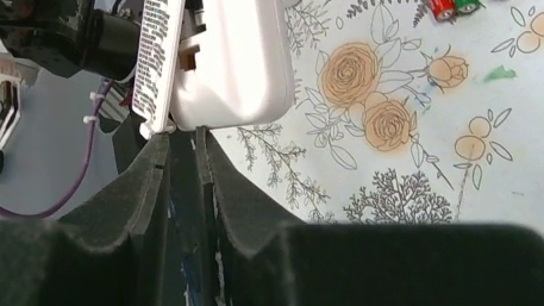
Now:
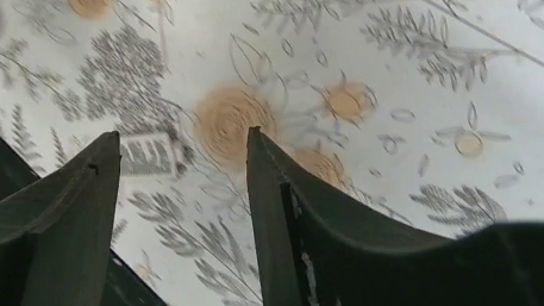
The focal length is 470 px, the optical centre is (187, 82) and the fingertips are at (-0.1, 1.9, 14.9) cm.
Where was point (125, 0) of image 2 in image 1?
[427, 146]
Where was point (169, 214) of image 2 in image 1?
out of view
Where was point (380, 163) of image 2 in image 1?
out of view
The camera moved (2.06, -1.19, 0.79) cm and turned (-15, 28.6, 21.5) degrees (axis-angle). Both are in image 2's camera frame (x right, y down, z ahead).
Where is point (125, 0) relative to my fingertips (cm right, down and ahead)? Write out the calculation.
In image 1: (427, 146)
Lens distortion: small, but the point shifts too little to triangulate reliably
Estimated depth ≈ 23.9 cm
Right of the camera = (x - centre x) · depth / focal length = (125 - 187) · 23.9 / 470 = -3.2 cm
Down from the camera = (y - centre y) · depth / focal length = (0 - 82) · 23.9 / 470 = -4.2 cm
From the fingertips = (right, down, depth) - fingertips = (-3.2, -4.2, 23.9) - (-0.1, 1.9, 14.9) = (-3.1, -6.1, 9.0) cm
Between the fingers? no
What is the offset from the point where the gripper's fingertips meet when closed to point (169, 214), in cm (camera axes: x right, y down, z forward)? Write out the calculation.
In image 1: out of view, so can't triangulate
Estimated depth ≈ 24.8 cm
Right of the camera = (x - centre x) · depth / focal length = (169 - 187) · 24.8 / 470 = -0.9 cm
Down from the camera = (y - centre y) · depth / focal length = (214 - 82) · 24.8 / 470 = 7.0 cm
From the fingertips = (right, down, depth) - fingertips = (-0.9, 7.0, 24.8) - (-0.1, 1.9, 14.9) = (-0.8, 5.1, 9.9) cm
Between the fingers? no
